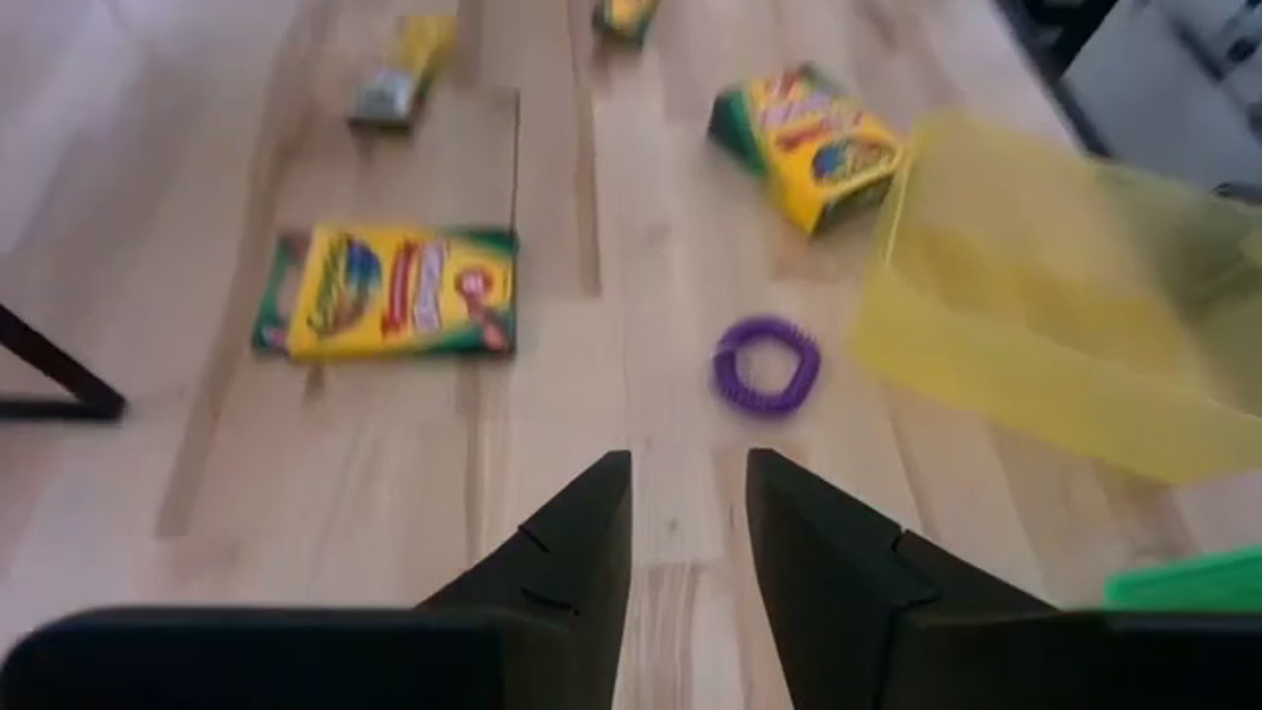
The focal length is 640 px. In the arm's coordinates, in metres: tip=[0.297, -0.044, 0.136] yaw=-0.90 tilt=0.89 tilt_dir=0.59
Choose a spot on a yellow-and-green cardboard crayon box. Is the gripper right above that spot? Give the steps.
Yellow-and-green cardboard crayon box: pixel (799, 129)
Spot straight below the gripper: (626, 619)
Offset right in the image ≈ 0.093 m
Offset up in the image ≈ 0.256 m
Image right, in the arm's axes = (cos(yaw), sin(yaw)) = (cos(-0.90), sin(-0.90)) = (0.622, -0.783)
Image up, in the arm's axes = (-sin(yaw), cos(yaw)) = (0.783, 0.622)
Move = offset right * image right + offset up * image up = 0.093 * (0.622, -0.783) + 0.256 * (0.783, 0.622) = (0.258, 0.086) m
Goal = tip + move = (0.297, -0.044) + (0.258, 0.086) = (0.555, 0.042) m
Distance to move = sqrt(0.258^2 + 0.086^2) = 0.272 m
Lined up (within 0.02 m)? 0.272 >= 0.02, so no
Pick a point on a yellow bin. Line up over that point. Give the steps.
Yellow bin: pixel (1061, 308)
Spot straight below the gripper: (626, 619)
Offset right in the image ≈ 0.237 m
Offset up in the image ≈ 0.162 m
Image right, in the arm's axes = (cos(yaw), sin(yaw)) = (cos(-0.90), sin(-0.90)) = (0.622, -0.783)
Image up, in the arm's axes = (-sin(yaw), cos(yaw)) = (0.783, 0.622)
Move = offset right * image right + offset up * image up = 0.237 * (0.622, -0.783) + 0.162 * (0.783, 0.622) = (0.274, -0.085) m
Goal = tip + move = (0.297, -0.044) + (0.274, -0.085) = (0.571, -0.129) m
Distance to move = sqrt(0.274^2 + (-0.085)^2) = 0.287 m
Lined up already (within 0.02 m)? 0.287 >= 0.02, so no
